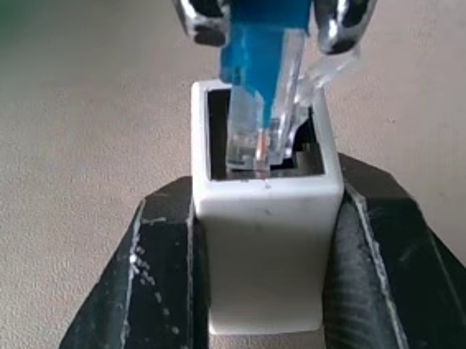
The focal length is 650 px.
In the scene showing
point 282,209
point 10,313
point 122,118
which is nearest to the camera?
point 282,209

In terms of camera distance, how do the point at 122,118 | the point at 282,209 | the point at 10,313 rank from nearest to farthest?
the point at 282,209, the point at 10,313, the point at 122,118

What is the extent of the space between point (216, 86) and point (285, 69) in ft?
0.077

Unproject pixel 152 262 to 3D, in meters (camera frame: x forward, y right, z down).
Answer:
(0.071, -0.009, 0.010)

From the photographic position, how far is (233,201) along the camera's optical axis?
0.078m

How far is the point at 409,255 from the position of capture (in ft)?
0.228

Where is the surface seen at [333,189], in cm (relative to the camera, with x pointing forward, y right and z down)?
(7.8, 1.2, 0.2)

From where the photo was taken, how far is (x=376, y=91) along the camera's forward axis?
0.428ft

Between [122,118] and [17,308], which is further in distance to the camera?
[122,118]

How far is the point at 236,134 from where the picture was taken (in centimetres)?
7.7

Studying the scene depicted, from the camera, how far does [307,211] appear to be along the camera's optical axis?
8.0 centimetres

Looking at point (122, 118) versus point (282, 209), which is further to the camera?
point (122, 118)

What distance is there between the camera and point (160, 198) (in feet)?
0.278

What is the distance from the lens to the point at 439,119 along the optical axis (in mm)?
125

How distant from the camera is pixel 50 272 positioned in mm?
107

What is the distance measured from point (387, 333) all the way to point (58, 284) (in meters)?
0.061

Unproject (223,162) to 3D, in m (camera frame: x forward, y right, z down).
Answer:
(0.083, -0.001, -0.002)

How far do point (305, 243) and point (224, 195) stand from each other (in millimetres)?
14

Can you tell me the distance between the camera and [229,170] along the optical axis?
0.082m

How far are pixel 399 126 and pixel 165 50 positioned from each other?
53mm

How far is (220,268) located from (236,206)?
0.013m

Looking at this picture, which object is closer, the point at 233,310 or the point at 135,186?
the point at 233,310

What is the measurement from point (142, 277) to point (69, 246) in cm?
4.5
